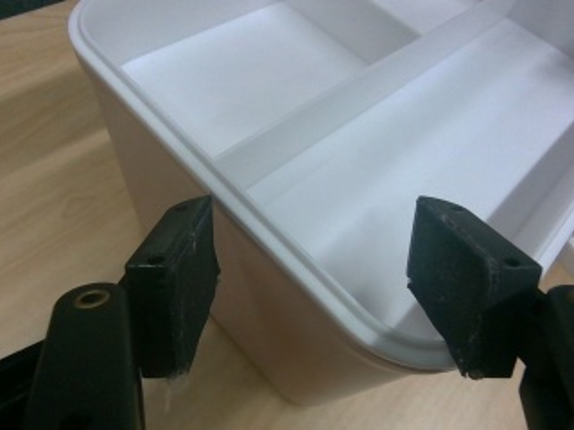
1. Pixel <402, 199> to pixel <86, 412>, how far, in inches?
Roughly 6.0 inches in a straight line.
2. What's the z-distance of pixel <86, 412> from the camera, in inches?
The depth is 1.8 inches.
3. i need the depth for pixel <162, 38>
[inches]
Pixel <162, 38> sits about 9.2 inches away.
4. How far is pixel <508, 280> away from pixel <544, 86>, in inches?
About 7.8 inches.
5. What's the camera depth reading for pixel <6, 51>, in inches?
11.5 inches.
